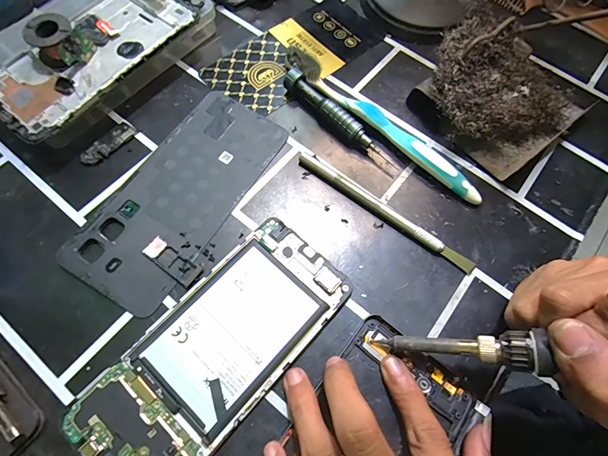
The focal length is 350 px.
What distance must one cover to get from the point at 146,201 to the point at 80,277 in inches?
2.40

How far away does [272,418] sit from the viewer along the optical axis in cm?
19.3

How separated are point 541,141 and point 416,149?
106 millimetres

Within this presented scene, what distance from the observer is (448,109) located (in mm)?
254

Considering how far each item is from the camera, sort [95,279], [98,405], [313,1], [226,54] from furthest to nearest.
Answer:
[313,1] > [226,54] > [95,279] > [98,405]

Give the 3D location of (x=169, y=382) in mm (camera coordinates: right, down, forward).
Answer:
(-74, 84, 192)

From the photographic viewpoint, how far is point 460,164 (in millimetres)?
266

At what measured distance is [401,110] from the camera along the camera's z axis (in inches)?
11.09

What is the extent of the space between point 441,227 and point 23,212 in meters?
0.284

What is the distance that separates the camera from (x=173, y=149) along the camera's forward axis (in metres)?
0.254

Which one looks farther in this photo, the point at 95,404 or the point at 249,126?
the point at 249,126

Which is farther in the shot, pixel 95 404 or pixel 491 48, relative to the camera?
pixel 491 48

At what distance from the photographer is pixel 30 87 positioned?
0.793 feet

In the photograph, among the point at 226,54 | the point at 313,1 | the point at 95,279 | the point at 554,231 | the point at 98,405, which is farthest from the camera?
the point at 313,1

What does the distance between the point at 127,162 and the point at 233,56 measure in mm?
127

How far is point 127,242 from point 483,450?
0.776 feet

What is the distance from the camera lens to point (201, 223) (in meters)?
0.236

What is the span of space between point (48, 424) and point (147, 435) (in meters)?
0.054

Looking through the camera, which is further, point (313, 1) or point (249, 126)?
point (313, 1)

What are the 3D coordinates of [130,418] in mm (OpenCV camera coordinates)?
(-91, 100, 184)

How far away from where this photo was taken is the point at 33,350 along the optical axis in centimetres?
20.2

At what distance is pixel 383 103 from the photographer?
28.4 cm

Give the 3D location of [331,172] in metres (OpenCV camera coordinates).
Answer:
(0.020, -0.040, 0.250)
